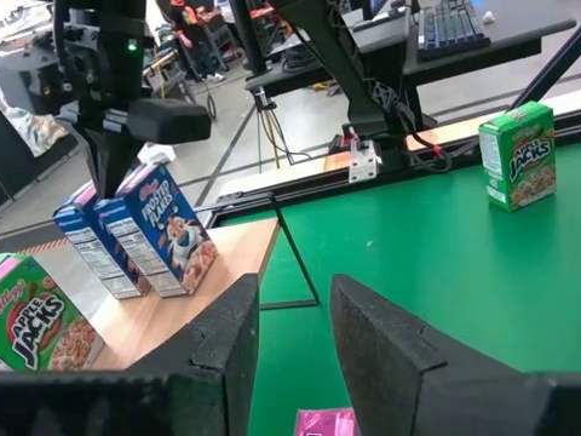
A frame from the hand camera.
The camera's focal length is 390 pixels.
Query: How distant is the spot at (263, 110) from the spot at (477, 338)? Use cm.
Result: ~102.4 cm
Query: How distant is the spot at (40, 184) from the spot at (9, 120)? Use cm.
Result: ~85.7 cm
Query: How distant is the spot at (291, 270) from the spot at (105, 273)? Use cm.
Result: ~28.9 cm
